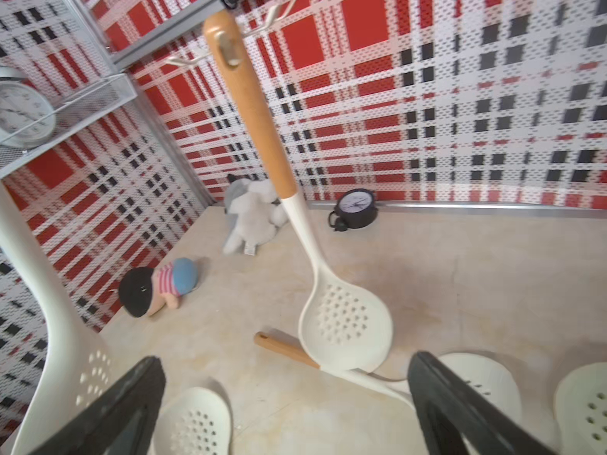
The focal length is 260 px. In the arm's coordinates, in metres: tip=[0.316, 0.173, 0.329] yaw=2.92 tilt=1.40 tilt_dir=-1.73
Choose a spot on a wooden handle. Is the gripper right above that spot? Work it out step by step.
Wooden handle: pixel (223, 34)
Going straight down, the gripper lands: below the image
Error right in the image ~ -0.003 m
Error up in the image ~ 0.140 m
Image right, in the arm's axes = (cos(yaw), sin(yaw)) = (cos(2.92), sin(2.92)) = (-0.976, 0.220)
Image up, in the arm's axes = (-sin(yaw), cos(yaw)) = (-0.220, -0.976)
Move = error right * image right + error up * image up = -0.003 * (-0.976, 0.220) + 0.140 * (-0.220, -0.976) = (-0.028, -0.137) m
New position = tip + move = (0.316, 0.173) + (-0.028, -0.137) = (0.288, 0.036) m
Distance to move = sqrt((-0.028)**2 + (-0.137)**2) = 0.140 m
Lined up (within 0.02 m)? 0.140 >= 0.02, so no
